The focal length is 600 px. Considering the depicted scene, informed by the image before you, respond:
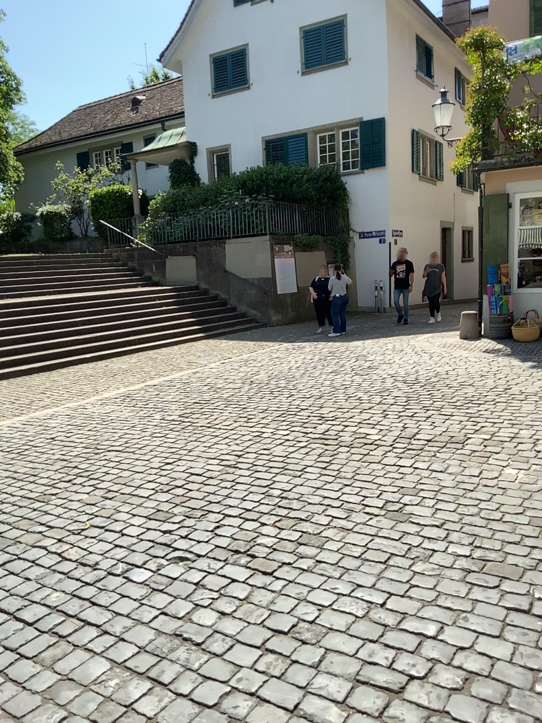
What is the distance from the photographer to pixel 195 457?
16.2ft

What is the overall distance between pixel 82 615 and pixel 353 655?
1314mm

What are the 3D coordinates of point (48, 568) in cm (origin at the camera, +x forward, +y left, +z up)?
(331, 124, -115)

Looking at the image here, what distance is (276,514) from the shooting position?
3770 millimetres

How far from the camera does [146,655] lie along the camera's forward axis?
8.35 ft

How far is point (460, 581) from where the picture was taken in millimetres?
2881

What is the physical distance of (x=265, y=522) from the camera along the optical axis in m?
3.66

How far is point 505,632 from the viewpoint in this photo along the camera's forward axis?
8.13ft

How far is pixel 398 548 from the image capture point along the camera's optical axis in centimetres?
325

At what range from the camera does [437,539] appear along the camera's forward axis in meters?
3.31

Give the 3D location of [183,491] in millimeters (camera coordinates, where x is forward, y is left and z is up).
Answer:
(4223, 624, -930)

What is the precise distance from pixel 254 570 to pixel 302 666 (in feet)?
2.63

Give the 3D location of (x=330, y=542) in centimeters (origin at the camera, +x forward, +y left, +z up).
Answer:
(339, -33, -103)

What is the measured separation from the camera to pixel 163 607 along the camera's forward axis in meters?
2.87

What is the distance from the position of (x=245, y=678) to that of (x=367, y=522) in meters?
1.43
